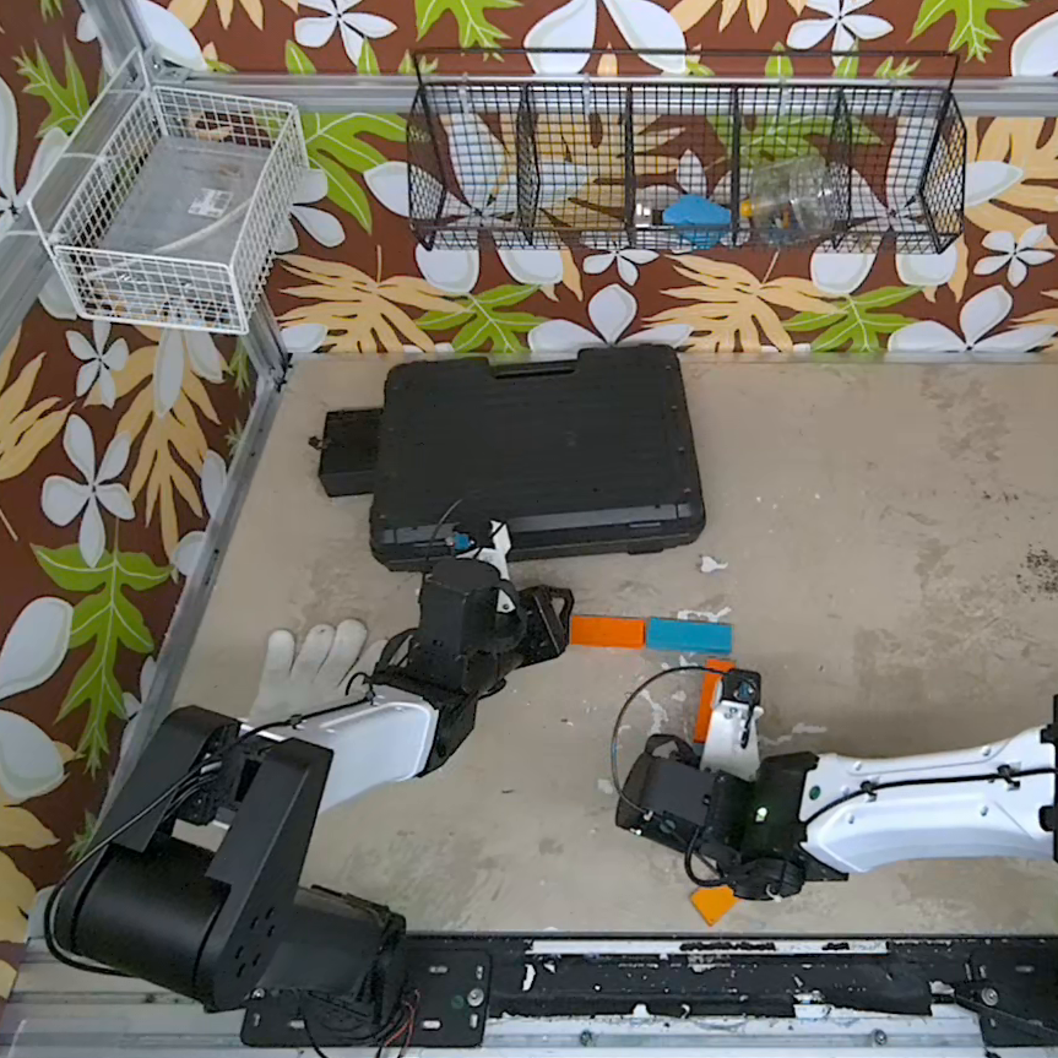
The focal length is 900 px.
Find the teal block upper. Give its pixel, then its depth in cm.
(667, 633), 97.9 cm
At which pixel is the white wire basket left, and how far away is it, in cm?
(166, 206), 86.3 cm
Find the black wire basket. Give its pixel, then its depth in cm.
(579, 147), 98.2 cm
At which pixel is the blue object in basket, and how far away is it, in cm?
(701, 218), 97.1 cm
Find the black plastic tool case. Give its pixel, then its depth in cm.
(597, 455), 102.9 cm
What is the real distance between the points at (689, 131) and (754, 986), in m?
0.83
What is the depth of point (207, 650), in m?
0.96
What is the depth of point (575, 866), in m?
0.83
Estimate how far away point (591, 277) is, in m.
1.17
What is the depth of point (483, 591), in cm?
72.8
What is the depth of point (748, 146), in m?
0.99
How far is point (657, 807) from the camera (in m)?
0.64
